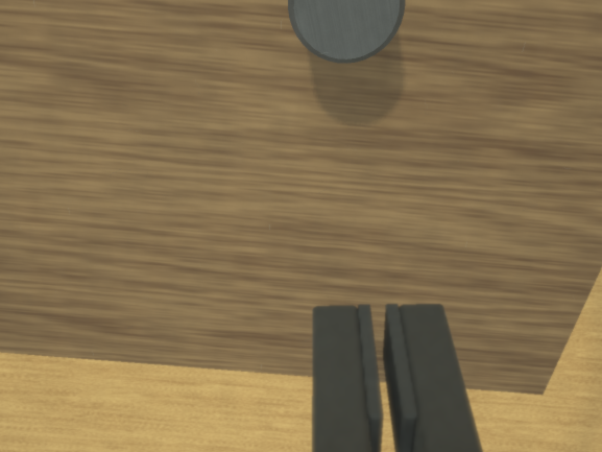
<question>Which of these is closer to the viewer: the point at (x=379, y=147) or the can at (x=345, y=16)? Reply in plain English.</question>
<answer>Of the point at (x=379, y=147) and the can at (x=345, y=16), the one in front from the camera's view is the can at (x=345, y=16).</answer>
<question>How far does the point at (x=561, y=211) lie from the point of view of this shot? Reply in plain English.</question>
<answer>The scene depth at the point at (x=561, y=211) is 0.567 metres.</answer>
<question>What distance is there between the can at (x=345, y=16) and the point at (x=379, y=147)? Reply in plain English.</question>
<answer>From the can at (x=345, y=16) to the point at (x=379, y=147) it is 0.185 metres.</answer>
